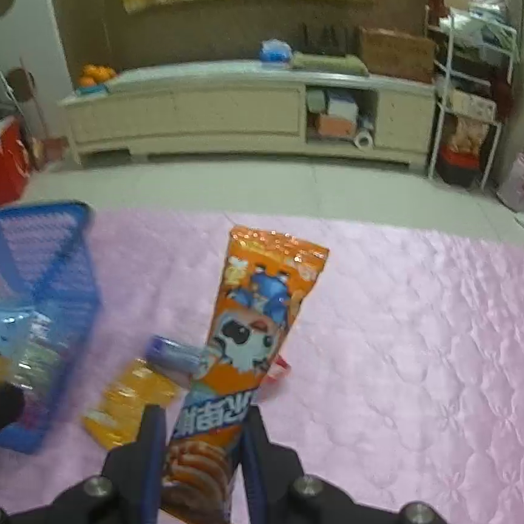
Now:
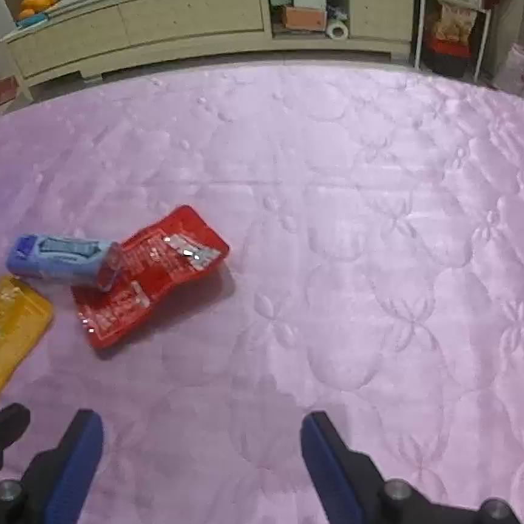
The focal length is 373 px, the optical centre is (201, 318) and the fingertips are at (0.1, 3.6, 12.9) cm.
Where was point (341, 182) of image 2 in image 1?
[354, 326]
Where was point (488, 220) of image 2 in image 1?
[442, 352]
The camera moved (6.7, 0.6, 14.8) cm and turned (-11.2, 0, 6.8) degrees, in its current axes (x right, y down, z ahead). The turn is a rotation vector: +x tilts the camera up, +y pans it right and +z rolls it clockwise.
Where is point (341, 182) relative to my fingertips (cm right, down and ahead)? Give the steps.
In image 1: (354, 326)
Lens distortion: too large to triangulate
Depth ≈ 21.8 cm
Right of the camera ≈ 9.1 cm
Down from the camera ≈ -8.8 cm
From the fingertips = (right, down, depth) - fingertips = (9.1, -8.8, 21.8) - (0.1, 3.6, 12.9) = (9.0, -12.4, 8.9) cm
Would closing now pinch that exact spot? no
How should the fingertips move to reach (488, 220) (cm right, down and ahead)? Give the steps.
In image 1: (442, 352)
Lens distortion: too large to triangulate
Depth ≈ 18.2 cm
Right of the camera ≈ 18.6 cm
Down from the camera ≈ -6.4 cm
From the fingertips = (right, down, depth) - fingertips = (18.6, -6.4, 18.2) - (0.1, 3.6, 12.9) = (18.5, -10.0, 5.3) cm
Would closing now pinch that exact spot? no
